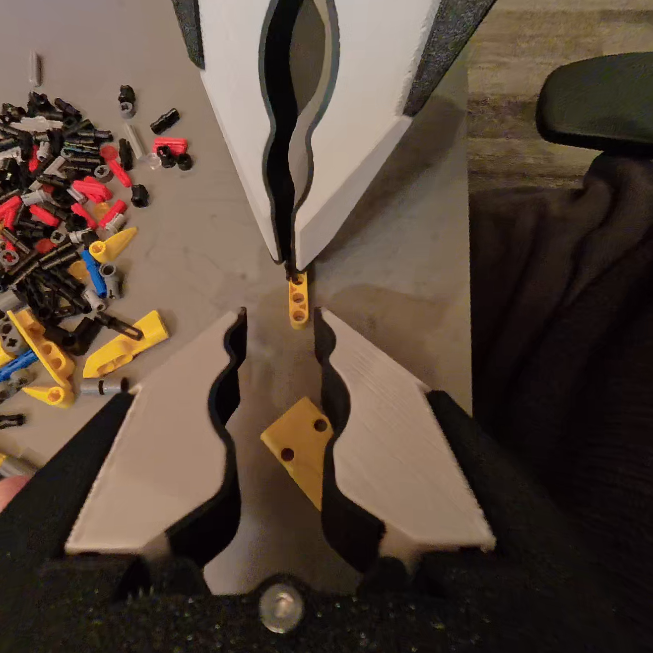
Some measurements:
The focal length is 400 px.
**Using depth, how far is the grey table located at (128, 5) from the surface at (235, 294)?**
20.3 centimeters

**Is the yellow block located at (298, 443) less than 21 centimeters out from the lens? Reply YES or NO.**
YES

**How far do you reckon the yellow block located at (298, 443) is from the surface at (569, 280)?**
24.8 centimeters

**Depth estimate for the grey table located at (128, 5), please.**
23.9 centimeters

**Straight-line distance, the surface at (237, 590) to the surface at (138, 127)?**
21.8 centimeters

